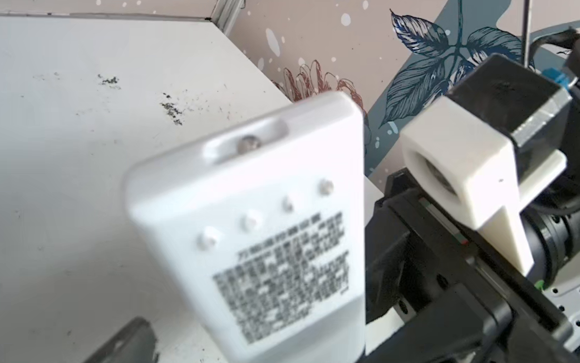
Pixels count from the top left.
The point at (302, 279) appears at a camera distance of 9.8 cm.
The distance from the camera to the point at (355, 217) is 9.2 cm.
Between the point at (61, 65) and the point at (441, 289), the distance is 54.7 cm.
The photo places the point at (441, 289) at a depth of 16.2 cm.
